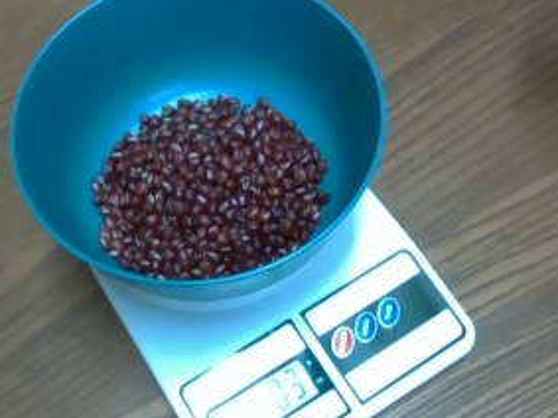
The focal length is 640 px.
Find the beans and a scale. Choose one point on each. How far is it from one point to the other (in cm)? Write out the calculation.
Beans: at (209, 182), depth ≈ 32.9 cm
Scale: at (298, 385), depth ≈ 32.2 cm
Gap across the image ≈ 11.2 cm
Depth gap = 32.9 - 32.2 = 0.7 cm
Distance = sqrt(gap across the image^2 + depth gap^2) = sqrt(11.2^2 + 0.7^2) = 11.2 cm
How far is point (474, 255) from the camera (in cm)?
36.1
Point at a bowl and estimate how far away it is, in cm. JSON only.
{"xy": [54, 109], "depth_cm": 31.4}
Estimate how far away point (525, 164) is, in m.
0.380
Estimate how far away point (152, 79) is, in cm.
35.3
